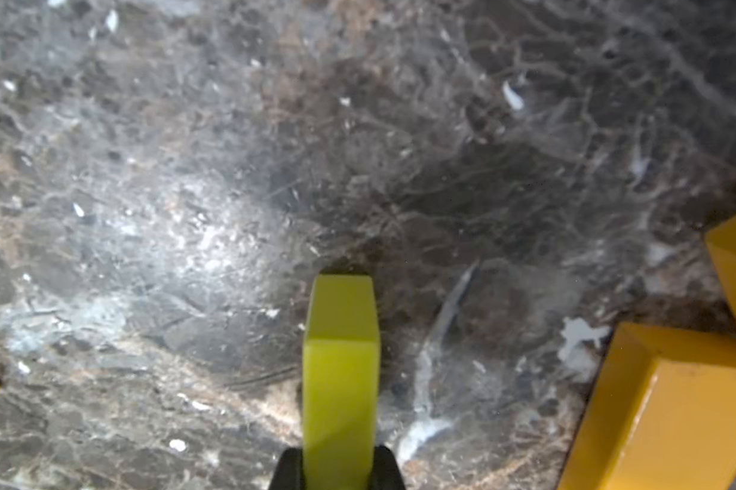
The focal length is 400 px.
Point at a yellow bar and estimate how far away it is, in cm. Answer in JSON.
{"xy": [331, 412], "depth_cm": 7.1}
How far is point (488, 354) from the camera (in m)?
0.104
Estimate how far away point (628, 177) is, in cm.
8.8
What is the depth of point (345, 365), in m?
0.069
